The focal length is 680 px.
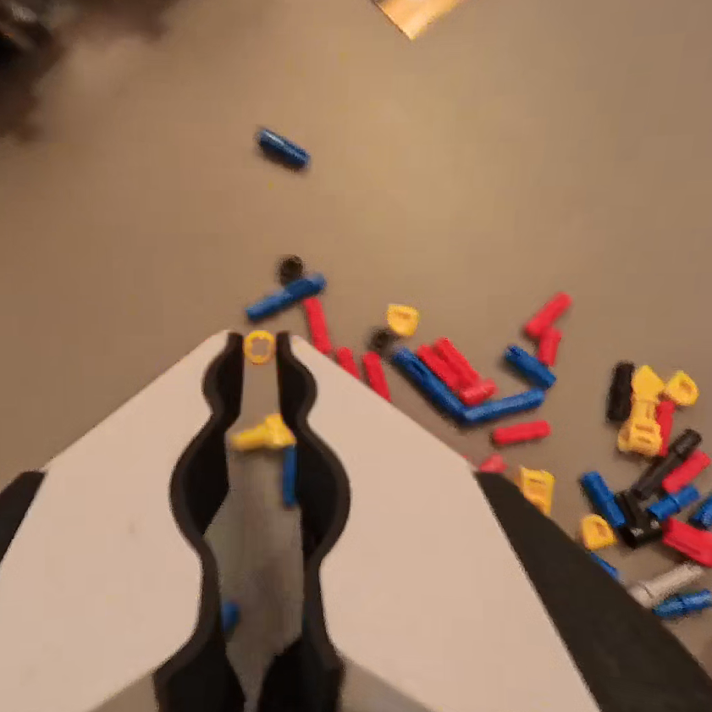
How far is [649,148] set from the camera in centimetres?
22.1

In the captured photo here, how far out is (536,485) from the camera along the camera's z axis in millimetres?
190

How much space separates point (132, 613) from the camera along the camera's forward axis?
0.070 metres

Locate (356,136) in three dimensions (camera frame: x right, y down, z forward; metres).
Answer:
(-0.002, -0.063, 0.207)

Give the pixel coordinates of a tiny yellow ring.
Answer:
[259,347]

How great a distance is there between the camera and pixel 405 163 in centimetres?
20.8

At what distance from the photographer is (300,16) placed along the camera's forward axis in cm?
21.1

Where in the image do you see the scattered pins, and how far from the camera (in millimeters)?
[604, 499], 193 millimeters

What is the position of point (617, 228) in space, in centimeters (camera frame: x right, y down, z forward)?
(7.4, -3.5, 21.4)

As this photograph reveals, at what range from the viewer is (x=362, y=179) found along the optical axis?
20.5cm

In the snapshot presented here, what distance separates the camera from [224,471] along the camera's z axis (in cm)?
10.9

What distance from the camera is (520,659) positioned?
0.070 metres
